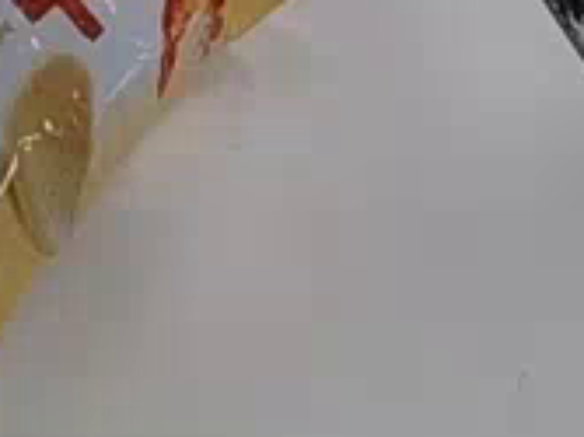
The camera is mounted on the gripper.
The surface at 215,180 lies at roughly 305 millimeters from the camera.
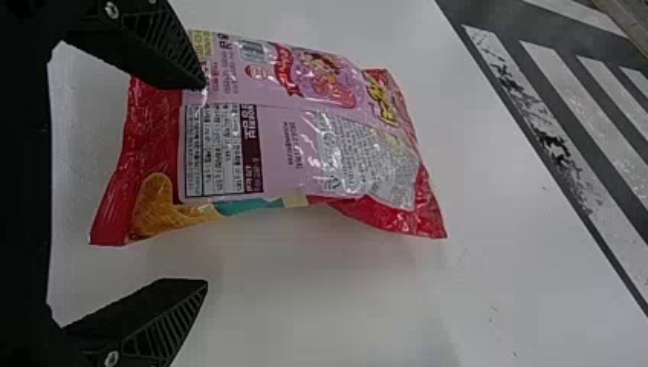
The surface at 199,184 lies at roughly 172 millimeters from the camera.
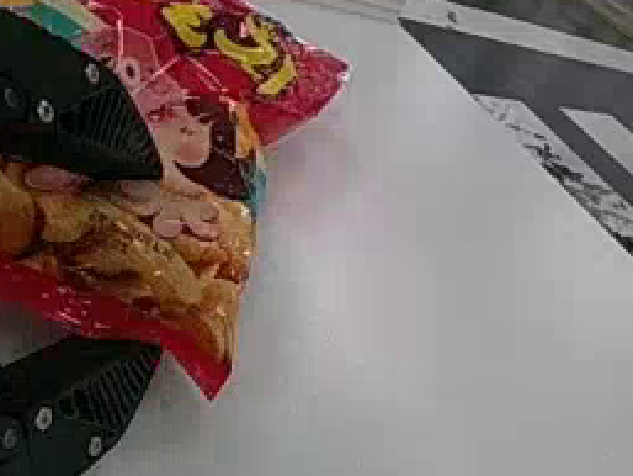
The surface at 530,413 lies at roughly 234 millimeters from the camera.
